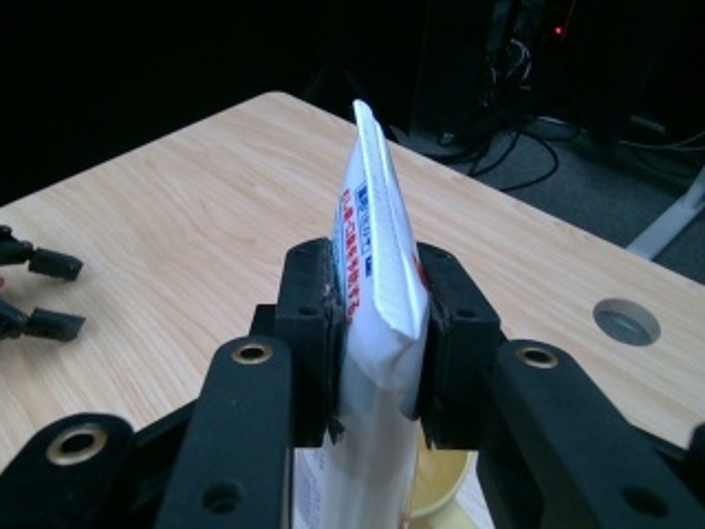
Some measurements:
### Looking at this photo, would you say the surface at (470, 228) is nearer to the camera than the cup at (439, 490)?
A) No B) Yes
A) No

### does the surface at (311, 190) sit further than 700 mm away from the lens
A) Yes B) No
B) No

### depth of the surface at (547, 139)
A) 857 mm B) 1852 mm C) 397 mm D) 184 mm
B) 1852 mm

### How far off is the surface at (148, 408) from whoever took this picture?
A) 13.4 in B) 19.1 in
A) 13.4 in

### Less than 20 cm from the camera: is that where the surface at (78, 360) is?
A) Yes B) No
B) No

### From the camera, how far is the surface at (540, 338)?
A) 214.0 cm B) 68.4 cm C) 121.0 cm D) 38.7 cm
D) 38.7 cm

